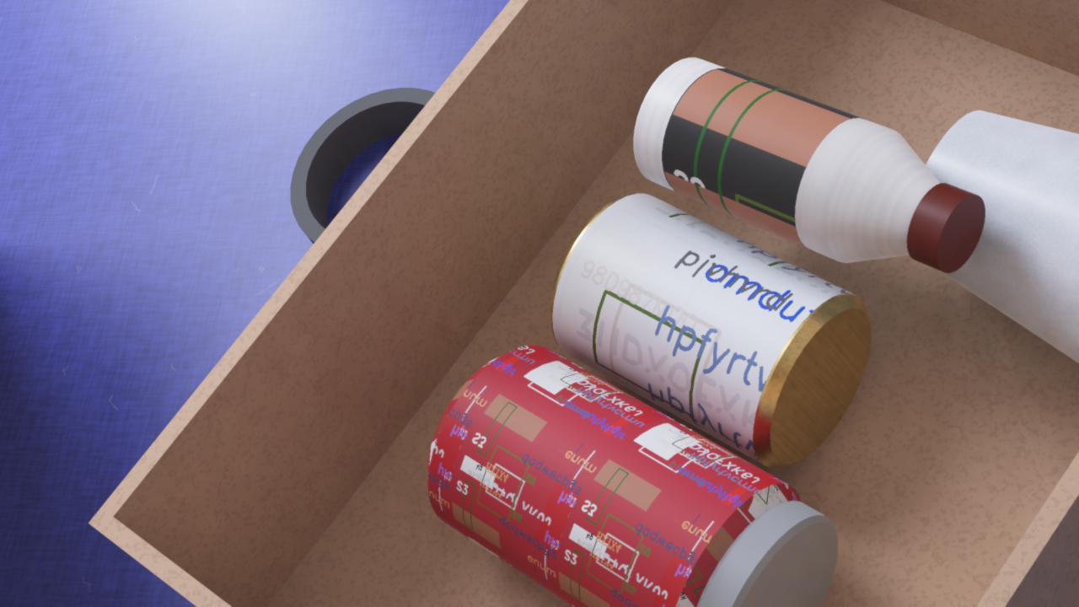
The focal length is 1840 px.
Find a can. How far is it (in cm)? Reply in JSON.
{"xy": [711, 328], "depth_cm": 69.1}
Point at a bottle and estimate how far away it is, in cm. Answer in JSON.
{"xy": [800, 169], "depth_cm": 67.2}
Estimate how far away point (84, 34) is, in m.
0.996
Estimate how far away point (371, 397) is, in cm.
77.3
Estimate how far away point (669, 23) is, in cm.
82.6
